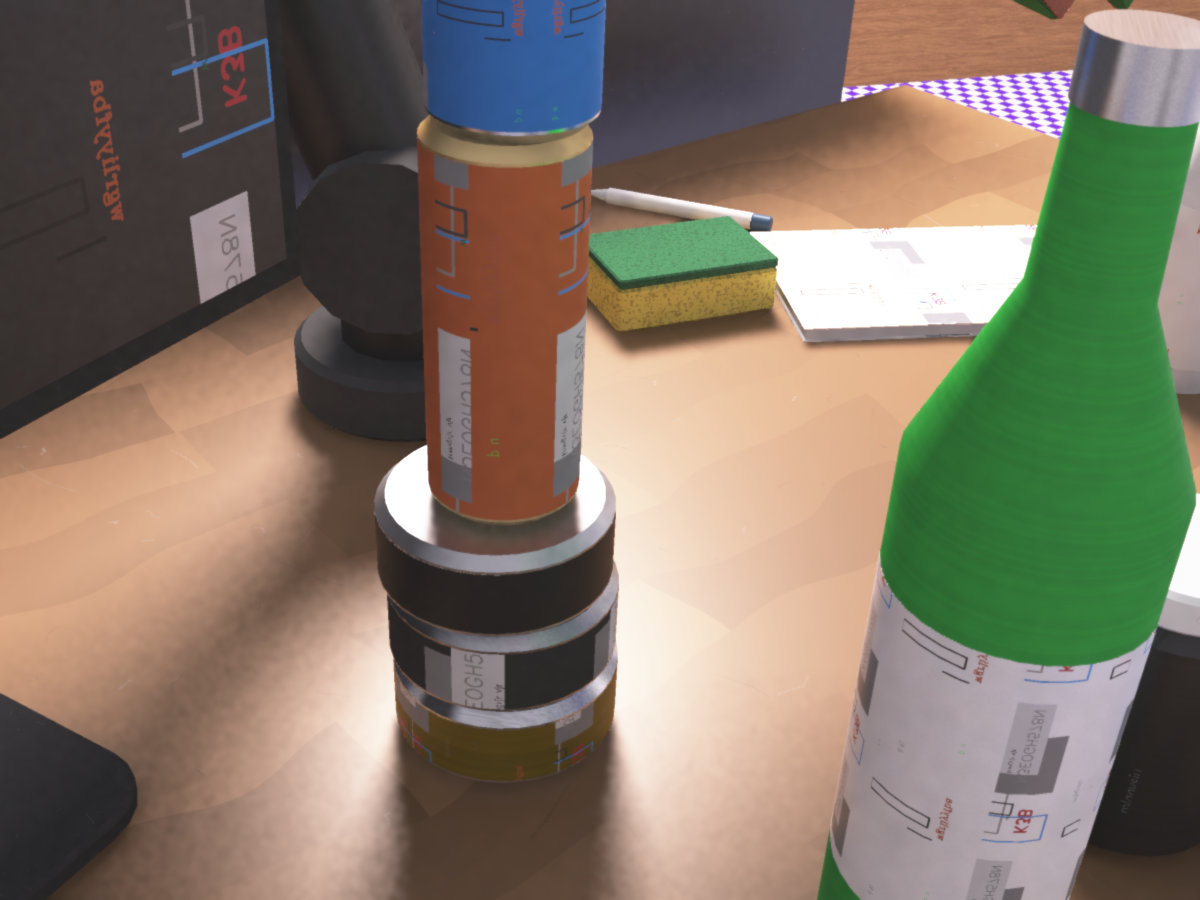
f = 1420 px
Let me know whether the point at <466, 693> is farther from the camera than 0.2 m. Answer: Yes
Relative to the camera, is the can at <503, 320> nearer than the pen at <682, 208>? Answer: Yes
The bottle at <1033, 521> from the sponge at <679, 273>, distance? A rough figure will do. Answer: 0.49 m
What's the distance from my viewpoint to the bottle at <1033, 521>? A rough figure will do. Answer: 0.34 m
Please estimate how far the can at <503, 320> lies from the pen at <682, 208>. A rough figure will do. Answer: 0.55 m
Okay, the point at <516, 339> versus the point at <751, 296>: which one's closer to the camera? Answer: The point at <516, 339>
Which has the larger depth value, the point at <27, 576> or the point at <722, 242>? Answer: The point at <722, 242>
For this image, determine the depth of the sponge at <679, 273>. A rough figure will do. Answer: 0.82 m
